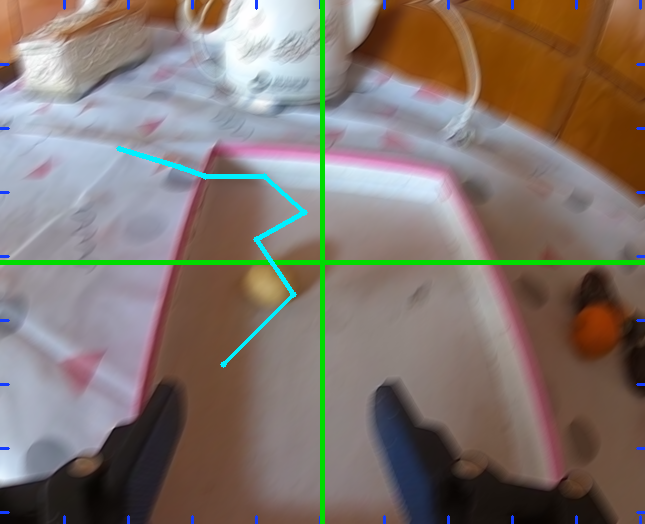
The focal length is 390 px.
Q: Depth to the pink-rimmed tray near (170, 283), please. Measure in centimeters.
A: 17.8
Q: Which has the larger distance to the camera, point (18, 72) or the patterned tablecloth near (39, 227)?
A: point (18, 72)
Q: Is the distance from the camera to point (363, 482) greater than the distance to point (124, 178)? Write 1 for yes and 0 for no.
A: 0
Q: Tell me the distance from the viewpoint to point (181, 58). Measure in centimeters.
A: 48.0
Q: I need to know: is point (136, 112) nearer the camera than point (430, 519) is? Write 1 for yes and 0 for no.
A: 0
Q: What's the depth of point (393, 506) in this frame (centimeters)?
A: 14.4
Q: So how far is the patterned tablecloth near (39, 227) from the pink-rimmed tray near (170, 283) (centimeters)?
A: 14.5
